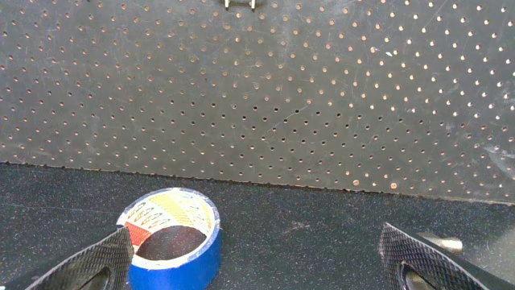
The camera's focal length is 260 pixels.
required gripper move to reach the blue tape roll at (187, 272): left: 5.5 centimetres, down: 11.0 centimetres and forward: 6.1 centimetres
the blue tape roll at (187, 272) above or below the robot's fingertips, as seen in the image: below
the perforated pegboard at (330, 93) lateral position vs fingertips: right: 8.4 centimetres
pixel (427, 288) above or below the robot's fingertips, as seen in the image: below
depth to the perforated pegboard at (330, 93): 31.1 centimetres
